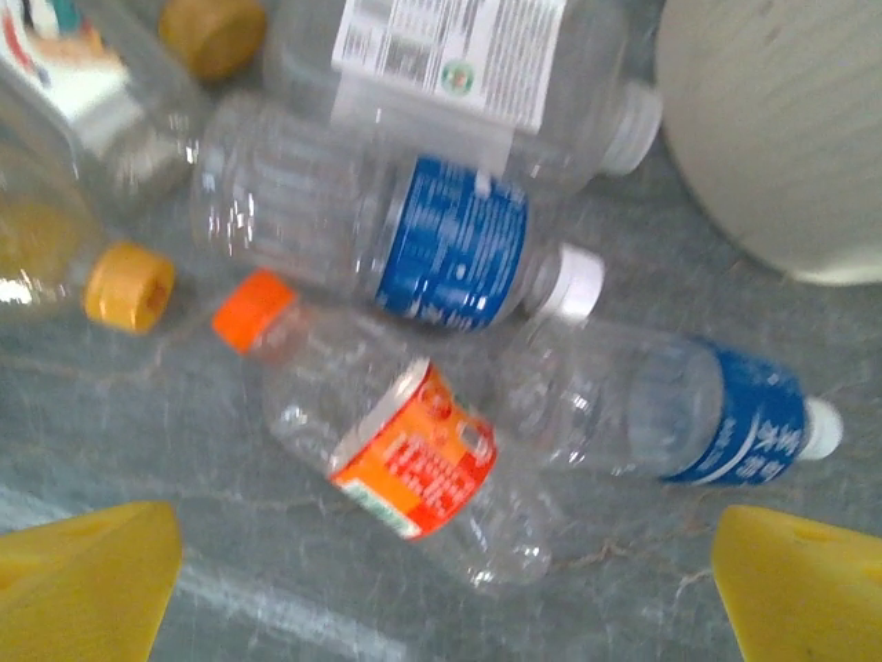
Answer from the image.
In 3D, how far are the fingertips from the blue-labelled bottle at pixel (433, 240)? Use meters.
0.119 m
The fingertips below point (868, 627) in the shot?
no
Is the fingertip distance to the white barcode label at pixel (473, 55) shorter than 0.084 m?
no
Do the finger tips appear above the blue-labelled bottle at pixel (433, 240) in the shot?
no
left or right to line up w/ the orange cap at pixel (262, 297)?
left
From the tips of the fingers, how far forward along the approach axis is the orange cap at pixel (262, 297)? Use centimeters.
11.3 cm
